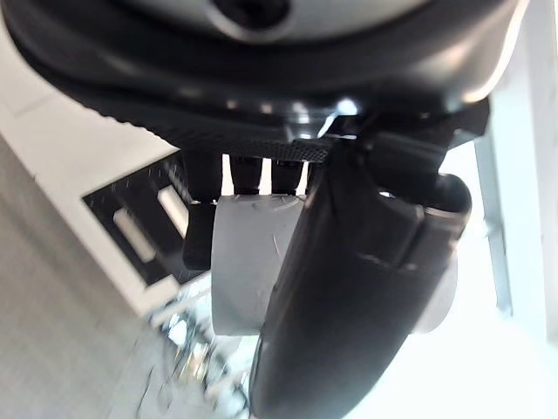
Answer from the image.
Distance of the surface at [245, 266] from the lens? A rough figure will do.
10 centimetres
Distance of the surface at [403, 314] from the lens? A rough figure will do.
6 centimetres
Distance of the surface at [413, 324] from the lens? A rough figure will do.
6 centimetres
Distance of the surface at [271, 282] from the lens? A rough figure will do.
10 centimetres
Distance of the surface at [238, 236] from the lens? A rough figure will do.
11 centimetres
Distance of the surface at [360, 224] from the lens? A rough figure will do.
5 centimetres
